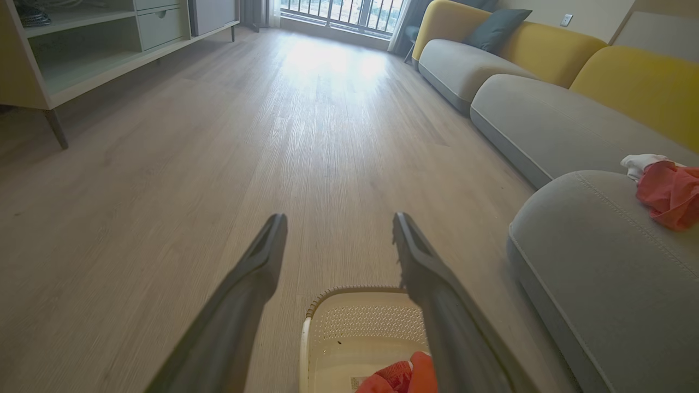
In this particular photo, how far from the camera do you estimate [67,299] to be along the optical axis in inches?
19.86

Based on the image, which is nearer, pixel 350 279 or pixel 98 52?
pixel 350 279

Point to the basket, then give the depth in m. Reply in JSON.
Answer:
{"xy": [362, 328], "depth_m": 0.517}

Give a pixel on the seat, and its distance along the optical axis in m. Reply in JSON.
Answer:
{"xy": [595, 262], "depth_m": 0.500}

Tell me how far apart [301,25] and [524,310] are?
360.8 centimetres

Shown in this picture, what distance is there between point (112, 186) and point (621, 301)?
1.226 metres

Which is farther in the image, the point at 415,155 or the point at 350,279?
the point at 415,155

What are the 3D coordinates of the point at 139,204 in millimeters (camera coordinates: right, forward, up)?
(-570, 723, -46)

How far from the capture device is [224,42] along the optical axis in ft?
7.291

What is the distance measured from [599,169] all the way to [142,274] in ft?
4.552

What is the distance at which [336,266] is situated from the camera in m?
0.686

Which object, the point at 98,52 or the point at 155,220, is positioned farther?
the point at 98,52

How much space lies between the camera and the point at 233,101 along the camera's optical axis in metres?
1.362

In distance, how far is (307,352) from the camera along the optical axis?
36.4 centimetres

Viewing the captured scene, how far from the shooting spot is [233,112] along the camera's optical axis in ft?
4.113

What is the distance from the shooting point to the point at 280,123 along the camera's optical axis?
1.253m

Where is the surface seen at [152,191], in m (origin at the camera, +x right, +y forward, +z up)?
(-0.567, 0.770, -0.011)

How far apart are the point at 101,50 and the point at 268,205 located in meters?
1.029

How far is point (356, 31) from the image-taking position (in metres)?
3.483
